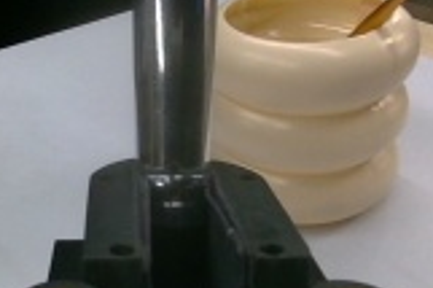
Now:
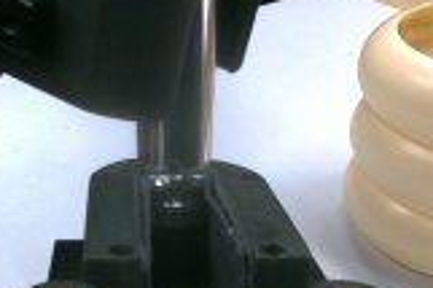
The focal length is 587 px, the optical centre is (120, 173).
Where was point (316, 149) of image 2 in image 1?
hidden
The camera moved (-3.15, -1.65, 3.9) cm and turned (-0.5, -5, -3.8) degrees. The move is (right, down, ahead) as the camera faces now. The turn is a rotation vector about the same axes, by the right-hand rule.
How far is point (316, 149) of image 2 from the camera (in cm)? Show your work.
Match in image 1: hidden, so can't triangulate
Depth ≈ 34.8 cm
